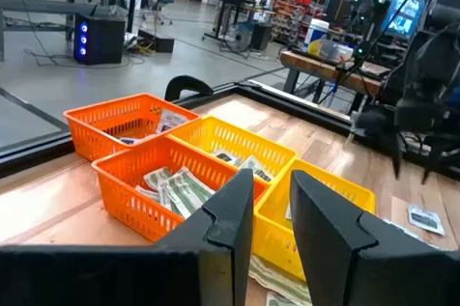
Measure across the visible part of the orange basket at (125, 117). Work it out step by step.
Physical span: about 15.6 cm
Edge pixels: (72, 138), (174, 104)
Apparent span = sqrt((174 - 72)^2 + (138 - 104)^2) = 108 px
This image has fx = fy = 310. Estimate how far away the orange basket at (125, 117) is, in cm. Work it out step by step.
Depth = focal length * physical span / apparent span = 310 * 15.6 / 108 = 44.8 cm
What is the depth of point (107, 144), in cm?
36.7
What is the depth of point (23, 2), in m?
2.405
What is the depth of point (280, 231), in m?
0.294
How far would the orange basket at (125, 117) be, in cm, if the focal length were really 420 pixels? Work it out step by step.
Depth = focal length * physical span / apparent span = 420 * 15.6 / 108 = 60.7 cm
